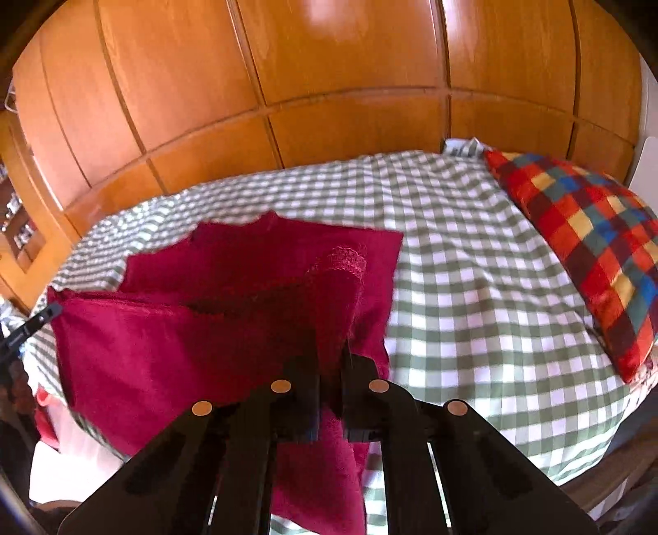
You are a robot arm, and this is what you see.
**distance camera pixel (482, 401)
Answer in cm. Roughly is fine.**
16

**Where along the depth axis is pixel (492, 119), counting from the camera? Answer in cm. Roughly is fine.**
39

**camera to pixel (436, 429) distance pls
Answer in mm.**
64

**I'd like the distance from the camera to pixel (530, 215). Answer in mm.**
268

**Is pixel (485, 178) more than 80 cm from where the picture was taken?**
Nope

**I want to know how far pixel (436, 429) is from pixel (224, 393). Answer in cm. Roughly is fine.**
16

